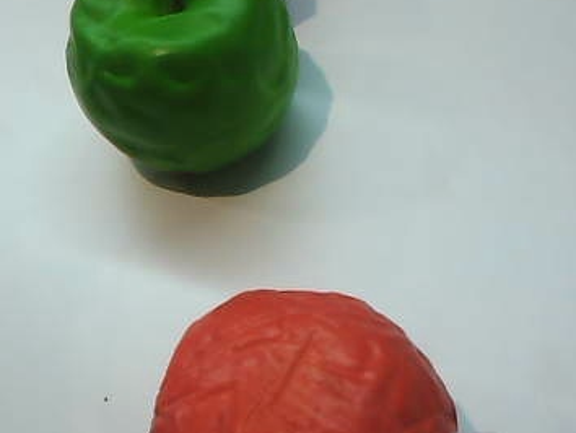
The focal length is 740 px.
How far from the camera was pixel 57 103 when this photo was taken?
1.006 feet

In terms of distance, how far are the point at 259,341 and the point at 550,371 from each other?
0.101 meters

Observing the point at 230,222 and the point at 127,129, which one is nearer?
the point at 127,129

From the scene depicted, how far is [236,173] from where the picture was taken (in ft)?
0.901

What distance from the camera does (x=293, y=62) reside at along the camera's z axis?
253mm

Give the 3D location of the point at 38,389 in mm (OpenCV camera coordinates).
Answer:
(-80, 56, 236)

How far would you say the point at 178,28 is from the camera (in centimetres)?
22.3

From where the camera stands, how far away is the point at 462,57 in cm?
29.3

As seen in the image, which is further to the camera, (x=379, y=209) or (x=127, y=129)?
(x=379, y=209)

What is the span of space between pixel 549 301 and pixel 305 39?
0.144m

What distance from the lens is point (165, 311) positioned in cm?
24.6

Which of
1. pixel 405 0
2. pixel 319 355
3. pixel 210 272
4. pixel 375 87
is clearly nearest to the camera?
pixel 319 355

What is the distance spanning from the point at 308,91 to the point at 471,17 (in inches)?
2.91

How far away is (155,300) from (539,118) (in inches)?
5.93

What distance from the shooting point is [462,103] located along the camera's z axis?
0.280 meters

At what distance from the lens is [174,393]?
6.42 inches

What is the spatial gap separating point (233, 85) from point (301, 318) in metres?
0.091

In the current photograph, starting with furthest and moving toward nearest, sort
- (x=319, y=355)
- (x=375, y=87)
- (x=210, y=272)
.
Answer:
(x=375, y=87) > (x=210, y=272) > (x=319, y=355)

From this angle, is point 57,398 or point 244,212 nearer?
point 57,398

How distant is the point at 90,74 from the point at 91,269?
71 millimetres

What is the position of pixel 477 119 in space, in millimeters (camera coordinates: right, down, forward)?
(69, -35, 275)

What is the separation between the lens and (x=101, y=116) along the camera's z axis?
238mm

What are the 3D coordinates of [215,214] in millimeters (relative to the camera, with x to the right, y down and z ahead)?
(-26, -1, 266)
